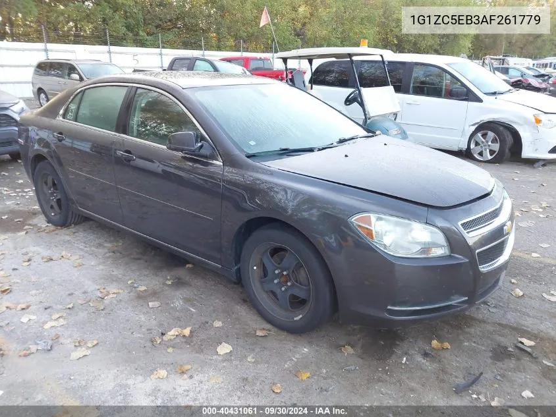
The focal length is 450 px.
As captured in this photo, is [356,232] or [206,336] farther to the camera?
[206,336]

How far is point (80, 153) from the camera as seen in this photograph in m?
4.28

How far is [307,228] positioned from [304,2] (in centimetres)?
3851

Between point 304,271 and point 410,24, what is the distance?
4210 cm

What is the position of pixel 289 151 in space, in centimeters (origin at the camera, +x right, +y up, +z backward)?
(9, 43, -338)

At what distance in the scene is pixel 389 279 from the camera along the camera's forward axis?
2569 mm

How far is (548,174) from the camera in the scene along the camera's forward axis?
24.9 feet

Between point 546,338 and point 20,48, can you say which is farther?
point 20,48

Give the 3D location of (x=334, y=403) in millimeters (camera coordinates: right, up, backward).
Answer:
(321, -1098, -2526)

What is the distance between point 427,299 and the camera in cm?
262

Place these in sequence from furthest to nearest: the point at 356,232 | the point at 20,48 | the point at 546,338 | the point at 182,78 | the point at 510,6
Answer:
1. the point at 510,6
2. the point at 20,48
3. the point at 182,78
4. the point at 546,338
5. the point at 356,232

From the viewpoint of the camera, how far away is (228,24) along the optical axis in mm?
33497

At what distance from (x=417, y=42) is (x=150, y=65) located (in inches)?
1205

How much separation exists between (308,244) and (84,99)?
9.76 feet

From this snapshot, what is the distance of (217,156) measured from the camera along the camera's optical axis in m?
3.23

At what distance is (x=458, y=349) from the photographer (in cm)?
299

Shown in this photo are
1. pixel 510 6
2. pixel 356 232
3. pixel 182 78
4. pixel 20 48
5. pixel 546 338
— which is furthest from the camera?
pixel 510 6

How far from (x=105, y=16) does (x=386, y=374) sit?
3003cm

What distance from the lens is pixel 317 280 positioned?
2.80 metres

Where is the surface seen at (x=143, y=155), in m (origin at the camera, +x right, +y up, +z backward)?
(-1.10, 0.44, -3.68)

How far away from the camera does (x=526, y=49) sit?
6596 centimetres

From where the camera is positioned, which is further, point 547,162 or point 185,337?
point 547,162

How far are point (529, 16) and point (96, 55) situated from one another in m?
29.2
